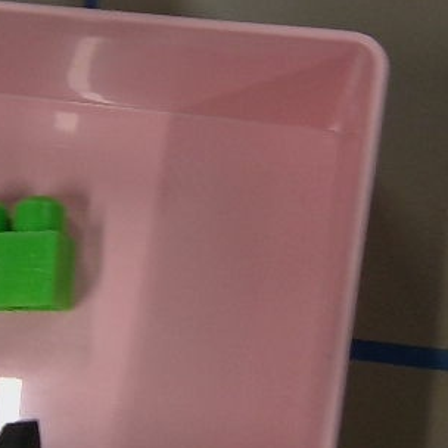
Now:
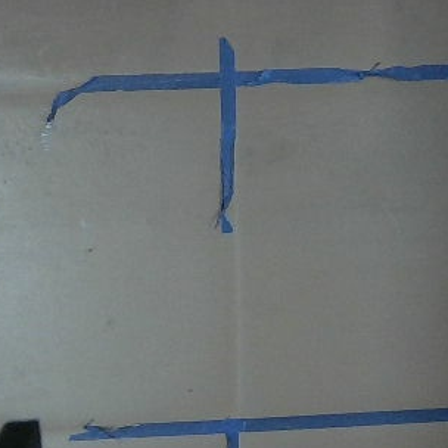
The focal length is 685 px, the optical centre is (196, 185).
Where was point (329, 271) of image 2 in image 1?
out of view
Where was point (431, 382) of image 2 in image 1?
out of view
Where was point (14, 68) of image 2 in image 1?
out of view
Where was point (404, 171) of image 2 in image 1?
out of view
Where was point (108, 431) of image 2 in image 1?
out of view
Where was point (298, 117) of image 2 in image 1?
out of view
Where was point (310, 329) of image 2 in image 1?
out of view
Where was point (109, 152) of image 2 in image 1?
out of view
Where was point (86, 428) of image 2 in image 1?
out of view
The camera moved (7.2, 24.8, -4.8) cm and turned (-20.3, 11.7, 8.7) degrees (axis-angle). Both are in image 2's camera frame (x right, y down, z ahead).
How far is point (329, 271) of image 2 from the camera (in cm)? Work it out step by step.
In image 1: out of view, so can't triangulate
Depth: about 46.8 cm
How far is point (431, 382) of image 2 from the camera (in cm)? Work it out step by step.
In image 1: out of view, so can't triangulate
Depth: about 48.3 cm
